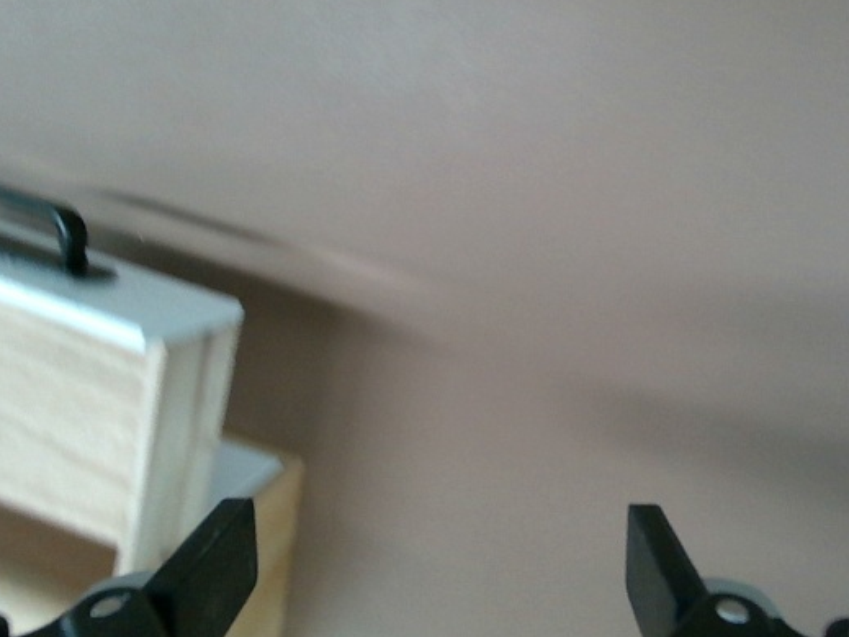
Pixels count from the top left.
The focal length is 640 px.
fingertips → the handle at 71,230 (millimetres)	318
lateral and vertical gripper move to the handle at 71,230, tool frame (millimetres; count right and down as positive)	(-229, -68)
